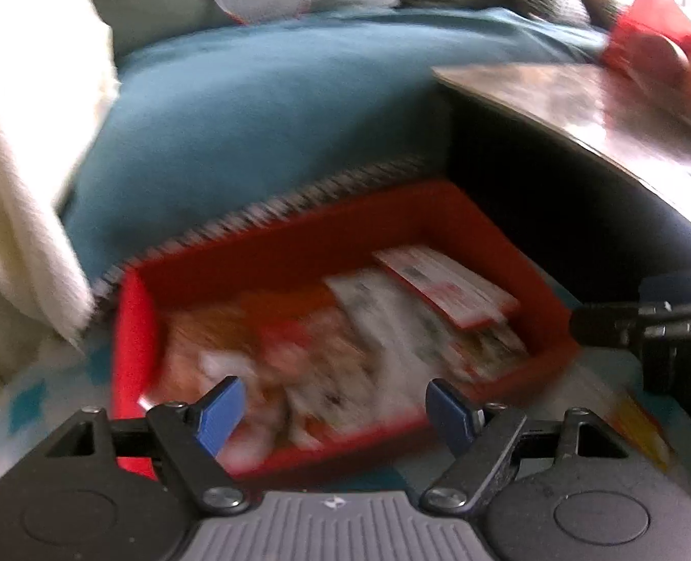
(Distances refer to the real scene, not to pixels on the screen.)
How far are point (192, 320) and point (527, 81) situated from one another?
0.39 m

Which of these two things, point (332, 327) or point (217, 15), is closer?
point (332, 327)

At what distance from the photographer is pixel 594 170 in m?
0.22

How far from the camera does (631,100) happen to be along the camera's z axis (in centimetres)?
33.3

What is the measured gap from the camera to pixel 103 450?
0.07 metres

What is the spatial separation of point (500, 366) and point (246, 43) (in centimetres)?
55.6

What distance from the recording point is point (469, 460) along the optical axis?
0.07 meters

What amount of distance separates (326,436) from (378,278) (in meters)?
0.13

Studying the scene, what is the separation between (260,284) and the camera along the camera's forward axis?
1.020ft

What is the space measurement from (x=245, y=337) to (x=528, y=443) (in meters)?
0.22

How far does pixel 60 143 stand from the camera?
0.761 feet

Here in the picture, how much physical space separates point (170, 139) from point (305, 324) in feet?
0.57

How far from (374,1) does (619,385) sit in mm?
953

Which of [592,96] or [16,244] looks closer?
[16,244]

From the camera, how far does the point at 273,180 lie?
0.29m

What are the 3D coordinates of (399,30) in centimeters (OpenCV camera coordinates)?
(8.3, -37.0, 47.1)

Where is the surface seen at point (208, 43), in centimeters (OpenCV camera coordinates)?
(-22.1, -39.4, 50.9)

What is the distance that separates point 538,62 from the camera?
411 millimetres

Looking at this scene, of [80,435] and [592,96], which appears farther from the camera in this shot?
[592,96]

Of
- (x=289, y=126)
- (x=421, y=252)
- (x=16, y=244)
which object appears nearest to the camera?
(x=16, y=244)

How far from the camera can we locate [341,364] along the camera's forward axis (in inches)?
9.67

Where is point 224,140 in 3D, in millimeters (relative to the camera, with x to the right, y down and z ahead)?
(-91, -107, 265)

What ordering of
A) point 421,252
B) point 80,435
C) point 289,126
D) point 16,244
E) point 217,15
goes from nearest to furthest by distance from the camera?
point 80,435 < point 16,244 < point 289,126 < point 421,252 < point 217,15
